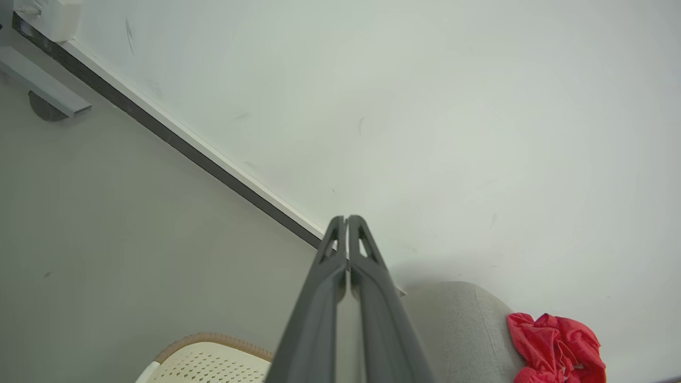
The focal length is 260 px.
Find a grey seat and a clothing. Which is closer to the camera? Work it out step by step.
Grey seat: pixel (457, 314), depth ≈ 57.3 cm
Clothing: pixel (556, 343), depth ≈ 46.2 cm
Comparison: 46.2 < 57.3
Closer to the camera: clothing
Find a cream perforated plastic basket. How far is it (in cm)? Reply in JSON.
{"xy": [209, 358], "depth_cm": 32.7}
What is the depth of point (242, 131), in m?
0.592
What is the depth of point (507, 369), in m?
0.471
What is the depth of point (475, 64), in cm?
46.7
